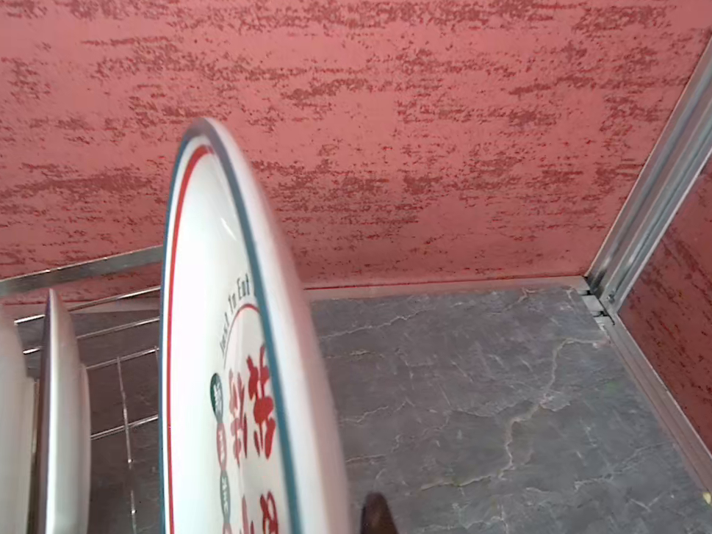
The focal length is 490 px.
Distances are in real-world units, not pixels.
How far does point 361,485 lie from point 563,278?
34.8 centimetres

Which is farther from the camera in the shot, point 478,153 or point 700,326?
point 700,326

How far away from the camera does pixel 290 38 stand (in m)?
0.358

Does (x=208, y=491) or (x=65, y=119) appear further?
(x=65, y=119)

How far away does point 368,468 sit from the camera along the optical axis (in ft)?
1.292

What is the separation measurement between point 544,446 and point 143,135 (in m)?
0.405

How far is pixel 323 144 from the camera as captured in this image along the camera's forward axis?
1.385 feet

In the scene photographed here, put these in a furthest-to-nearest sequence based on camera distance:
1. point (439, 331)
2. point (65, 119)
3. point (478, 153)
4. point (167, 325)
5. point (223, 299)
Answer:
point (439, 331), point (478, 153), point (65, 119), point (167, 325), point (223, 299)

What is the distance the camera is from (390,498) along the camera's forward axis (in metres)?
0.379

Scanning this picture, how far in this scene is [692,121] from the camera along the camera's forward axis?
17.72 inches

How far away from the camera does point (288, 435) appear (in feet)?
0.199

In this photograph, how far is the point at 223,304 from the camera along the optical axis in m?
0.161

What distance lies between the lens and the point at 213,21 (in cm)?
34.1

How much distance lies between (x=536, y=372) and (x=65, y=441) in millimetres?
391

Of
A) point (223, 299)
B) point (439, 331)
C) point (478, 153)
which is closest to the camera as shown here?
point (223, 299)

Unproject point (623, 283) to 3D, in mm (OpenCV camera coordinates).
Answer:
(302, 17, 577)

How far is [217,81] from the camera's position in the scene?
1.211ft

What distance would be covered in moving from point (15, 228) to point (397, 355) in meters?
0.362

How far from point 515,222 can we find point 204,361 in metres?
0.420

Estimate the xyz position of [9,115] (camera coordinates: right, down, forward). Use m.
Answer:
(-0.262, -0.107, 0.359)

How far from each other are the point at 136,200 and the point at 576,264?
48.2cm

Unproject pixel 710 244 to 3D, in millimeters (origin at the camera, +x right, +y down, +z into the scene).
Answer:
(331, -21, 478)
